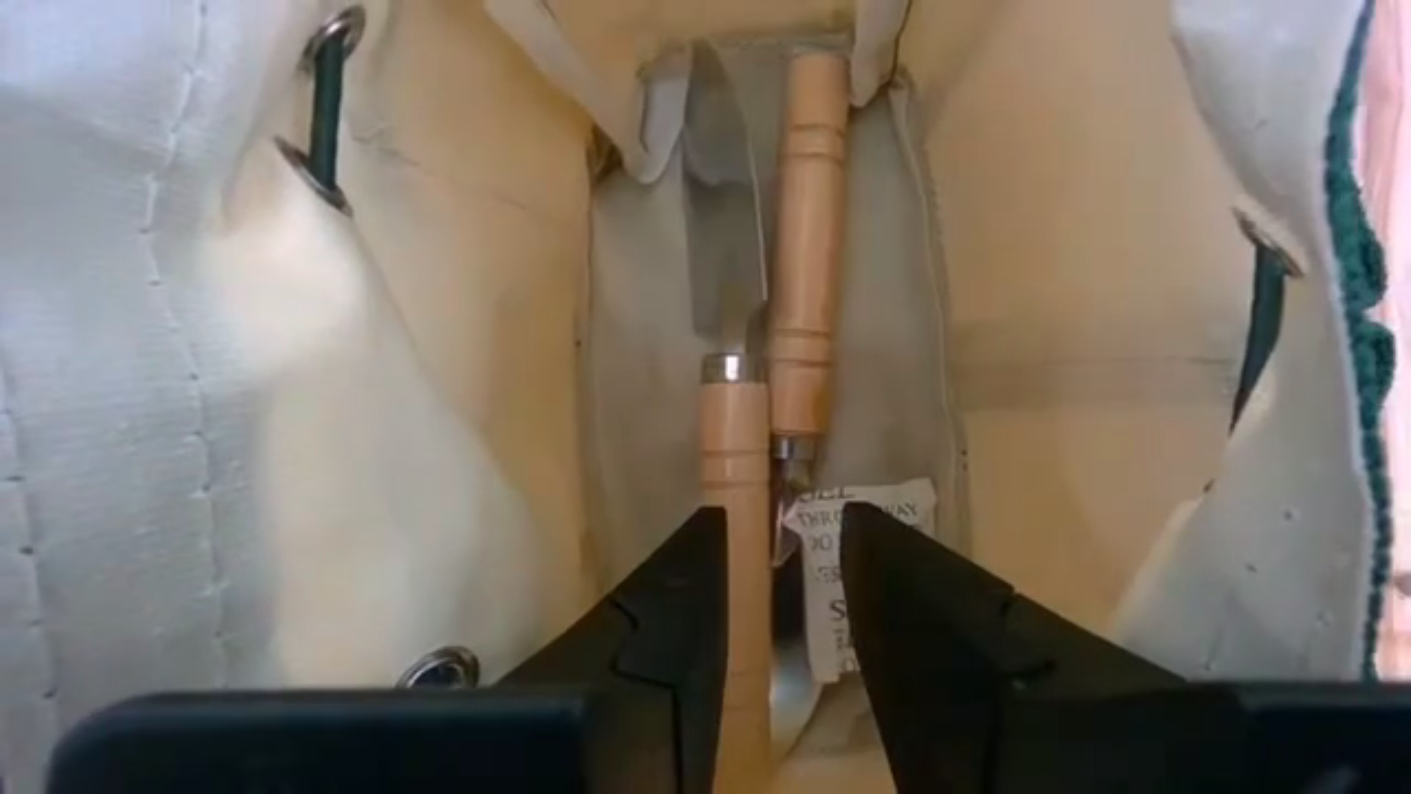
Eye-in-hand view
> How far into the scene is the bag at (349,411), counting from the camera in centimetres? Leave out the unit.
7.1
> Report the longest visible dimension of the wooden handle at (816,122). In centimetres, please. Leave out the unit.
8.7
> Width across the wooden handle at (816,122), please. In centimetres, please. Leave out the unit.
1.4
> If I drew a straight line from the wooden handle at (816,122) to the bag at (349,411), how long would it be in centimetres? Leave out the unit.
12.7
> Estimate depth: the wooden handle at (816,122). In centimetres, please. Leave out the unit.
16.2
